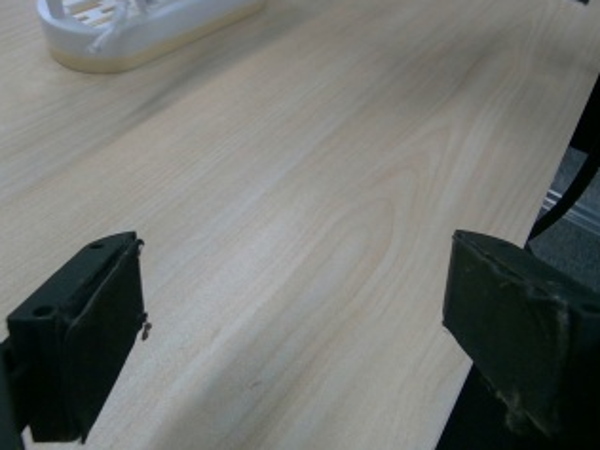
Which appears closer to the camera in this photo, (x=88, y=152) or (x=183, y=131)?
(x=88, y=152)

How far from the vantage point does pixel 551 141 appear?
0.847 feet

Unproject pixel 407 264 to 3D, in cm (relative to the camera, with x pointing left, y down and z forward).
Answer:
(-4.6, 1.7, 18.3)

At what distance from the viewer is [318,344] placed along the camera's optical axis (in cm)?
15.3

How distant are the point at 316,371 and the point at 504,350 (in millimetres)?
81

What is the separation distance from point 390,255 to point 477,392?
0.201 ft

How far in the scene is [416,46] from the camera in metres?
0.30

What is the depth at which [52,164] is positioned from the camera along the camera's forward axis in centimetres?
18.1

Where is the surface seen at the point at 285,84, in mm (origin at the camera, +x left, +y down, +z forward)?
(9, -85, 249)

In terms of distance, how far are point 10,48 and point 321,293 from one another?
9.08 inches

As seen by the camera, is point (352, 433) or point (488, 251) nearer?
point (488, 251)

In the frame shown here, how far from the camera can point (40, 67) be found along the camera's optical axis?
0.727ft

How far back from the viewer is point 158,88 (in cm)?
22.7

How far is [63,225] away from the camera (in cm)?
16.3

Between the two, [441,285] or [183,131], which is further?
[183,131]

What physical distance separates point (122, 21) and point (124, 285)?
0.639 ft

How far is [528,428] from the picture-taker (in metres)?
0.08

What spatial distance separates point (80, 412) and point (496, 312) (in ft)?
0.25

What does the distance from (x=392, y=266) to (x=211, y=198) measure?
3.35 inches

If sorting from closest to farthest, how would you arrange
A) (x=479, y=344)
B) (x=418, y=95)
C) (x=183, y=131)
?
(x=479, y=344)
(x=183, y=131)
(x=418, y=95)

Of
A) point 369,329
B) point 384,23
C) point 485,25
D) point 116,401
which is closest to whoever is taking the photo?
point 116,401

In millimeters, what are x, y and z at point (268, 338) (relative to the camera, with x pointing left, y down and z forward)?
(12, 42, 151)

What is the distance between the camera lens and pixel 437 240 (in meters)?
0.20
